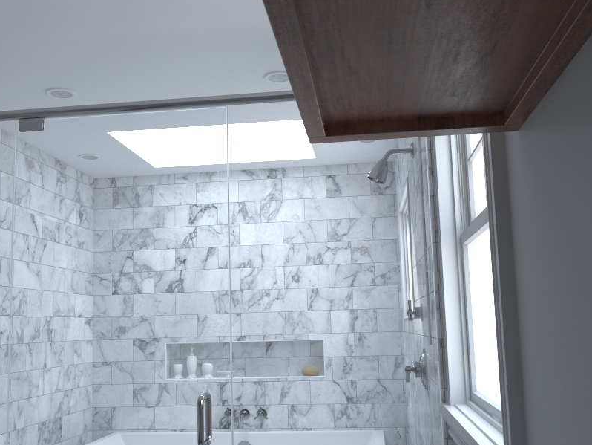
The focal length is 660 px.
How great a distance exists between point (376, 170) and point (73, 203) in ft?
10.8

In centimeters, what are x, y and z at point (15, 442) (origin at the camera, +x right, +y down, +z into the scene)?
(-224, 175, 517)

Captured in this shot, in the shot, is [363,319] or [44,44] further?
[363,319]

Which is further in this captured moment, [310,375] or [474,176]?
[310,375]

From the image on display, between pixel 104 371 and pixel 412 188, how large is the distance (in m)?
3.44

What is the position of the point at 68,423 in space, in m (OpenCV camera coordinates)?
(-2.01, 1.78, 5.74)

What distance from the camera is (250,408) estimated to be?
6.02 metres

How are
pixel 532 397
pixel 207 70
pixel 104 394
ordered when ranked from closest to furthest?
pixel 532 397
pixel 207 70
pixel 104 394

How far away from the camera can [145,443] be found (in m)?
5.84

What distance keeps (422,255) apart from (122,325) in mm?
3042

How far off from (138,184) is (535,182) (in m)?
6.79

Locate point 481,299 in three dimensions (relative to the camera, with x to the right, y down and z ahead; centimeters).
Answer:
(94, 39, 333)

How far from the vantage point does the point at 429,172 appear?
7.51 ft

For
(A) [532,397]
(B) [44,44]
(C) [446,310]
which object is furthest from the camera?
(B) [44,44]

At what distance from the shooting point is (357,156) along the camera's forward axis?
761 cm

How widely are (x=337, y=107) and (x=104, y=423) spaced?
5.68 meters

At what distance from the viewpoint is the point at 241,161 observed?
7.44 metres

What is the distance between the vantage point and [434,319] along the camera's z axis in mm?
5001

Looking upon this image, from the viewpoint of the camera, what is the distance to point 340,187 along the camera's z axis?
297 inches

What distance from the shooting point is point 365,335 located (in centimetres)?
660

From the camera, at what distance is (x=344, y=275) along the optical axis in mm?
6932

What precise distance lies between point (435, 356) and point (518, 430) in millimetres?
3764

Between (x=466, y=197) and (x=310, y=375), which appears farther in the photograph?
(x=310, y=375)
